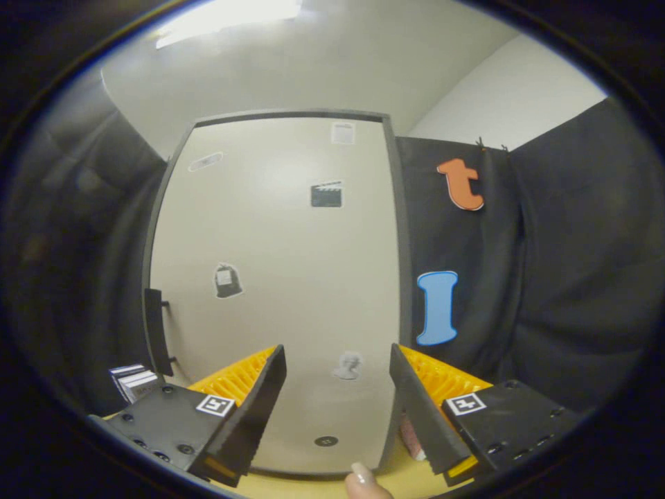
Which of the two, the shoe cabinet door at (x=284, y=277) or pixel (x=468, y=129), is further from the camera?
pixel (x=468, y=129)
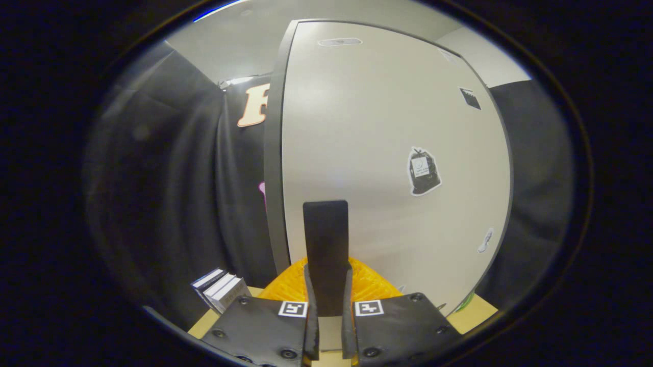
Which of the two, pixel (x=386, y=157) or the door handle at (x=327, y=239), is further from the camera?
pixel (x=386, y=157)
